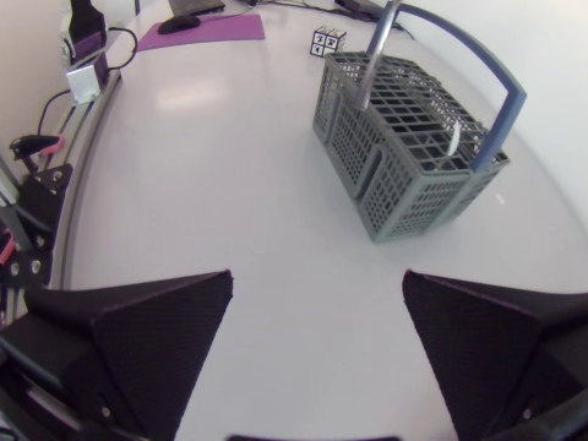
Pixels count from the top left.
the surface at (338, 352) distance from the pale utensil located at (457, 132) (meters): 0.222
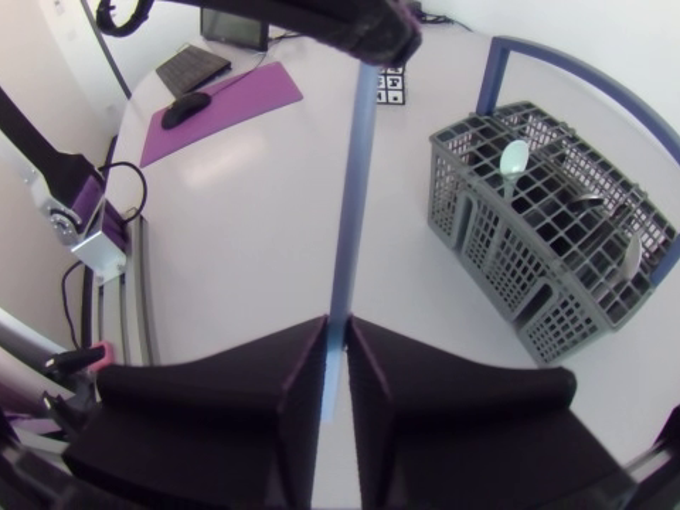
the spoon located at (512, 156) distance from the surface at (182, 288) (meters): 0.374
